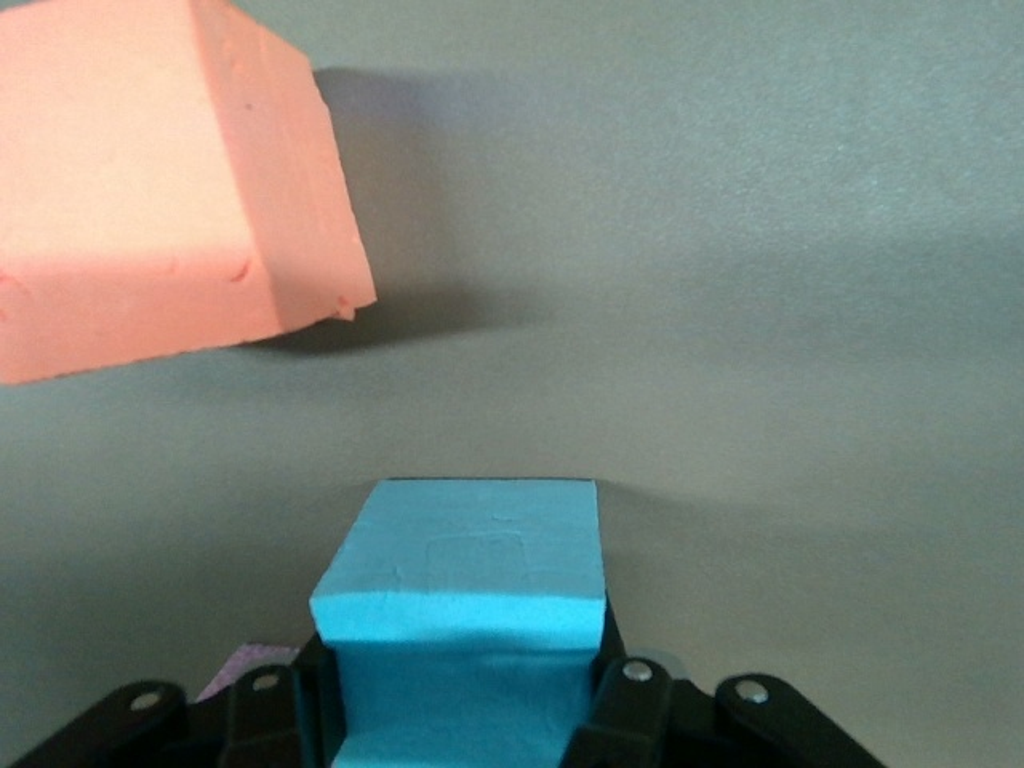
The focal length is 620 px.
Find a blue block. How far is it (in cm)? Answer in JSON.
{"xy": [456, 604], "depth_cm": 11.9}
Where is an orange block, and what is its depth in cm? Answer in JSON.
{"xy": [176, 212], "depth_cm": 10.6}
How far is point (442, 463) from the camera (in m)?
0.17
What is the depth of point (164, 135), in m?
0.10
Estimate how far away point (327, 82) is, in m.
0.15
